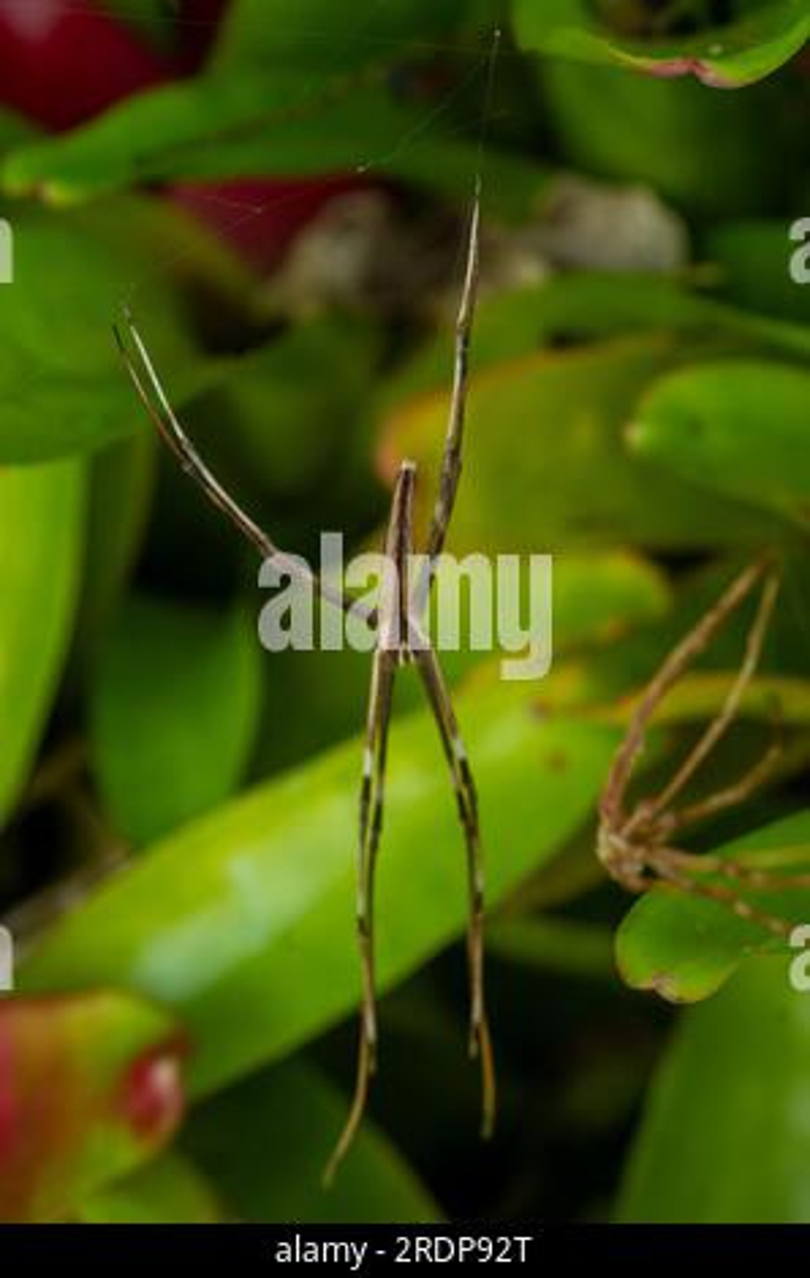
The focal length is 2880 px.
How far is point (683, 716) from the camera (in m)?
0.35
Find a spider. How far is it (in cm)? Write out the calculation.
Location: (384, 670)
Edge pixels: (474, 197), (482, 1127)
Apparent size = sqrt((482 - 474)^2 + (1127 - 197)^2) = 930 px
True size: about 10.0 cm
Depth = focal length * true size / apparent size = 2880 * 10.0 / 930 = 31.0 cm
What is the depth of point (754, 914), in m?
0.30
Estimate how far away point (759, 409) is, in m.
0.35
